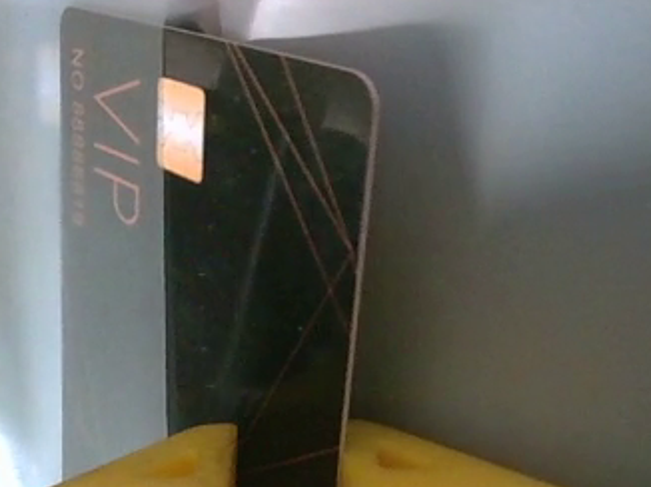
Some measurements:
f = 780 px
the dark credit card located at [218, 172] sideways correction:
left 0.8 cm
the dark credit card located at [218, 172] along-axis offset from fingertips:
1.3 cm
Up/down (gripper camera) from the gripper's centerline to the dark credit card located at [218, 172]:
up
